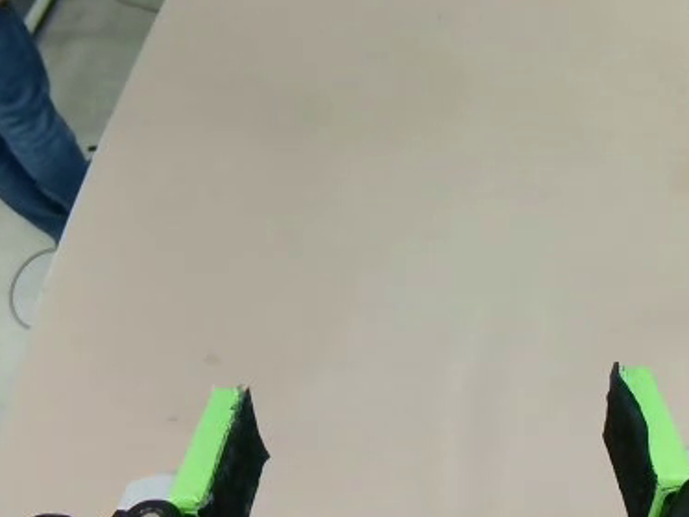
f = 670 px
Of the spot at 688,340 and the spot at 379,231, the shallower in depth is the spot at 688,340.
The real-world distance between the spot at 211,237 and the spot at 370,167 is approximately 16 cm.
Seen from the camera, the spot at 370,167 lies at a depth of 60 cm.
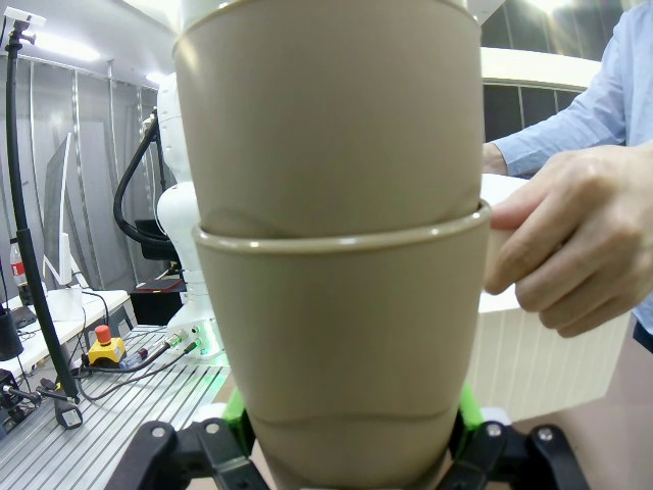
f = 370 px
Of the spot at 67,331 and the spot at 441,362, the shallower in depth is the spot at 441,362.
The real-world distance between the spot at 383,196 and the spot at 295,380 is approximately 4 cm.
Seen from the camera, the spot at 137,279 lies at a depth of 435 cm.
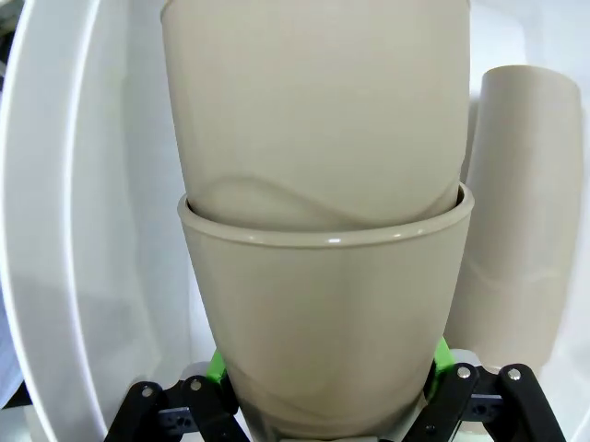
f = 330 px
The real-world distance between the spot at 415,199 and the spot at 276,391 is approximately 6 cm.
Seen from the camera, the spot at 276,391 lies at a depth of 8 cm.
